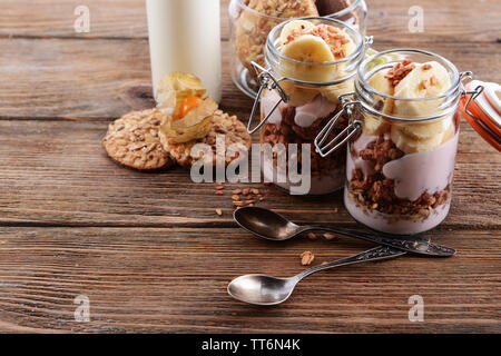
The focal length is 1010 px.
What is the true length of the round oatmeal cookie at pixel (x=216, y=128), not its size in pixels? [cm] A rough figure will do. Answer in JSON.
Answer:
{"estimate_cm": 6}
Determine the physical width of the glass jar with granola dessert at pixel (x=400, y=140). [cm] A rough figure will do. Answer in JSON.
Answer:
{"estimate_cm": 8}
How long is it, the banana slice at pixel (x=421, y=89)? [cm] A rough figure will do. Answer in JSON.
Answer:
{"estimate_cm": 4}
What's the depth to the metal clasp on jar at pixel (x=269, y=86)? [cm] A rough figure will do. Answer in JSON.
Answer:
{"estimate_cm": 64}
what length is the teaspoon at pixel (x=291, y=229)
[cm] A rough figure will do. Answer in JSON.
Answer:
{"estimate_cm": 14}
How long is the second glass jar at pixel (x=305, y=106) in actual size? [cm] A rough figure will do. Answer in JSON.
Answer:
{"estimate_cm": 11}
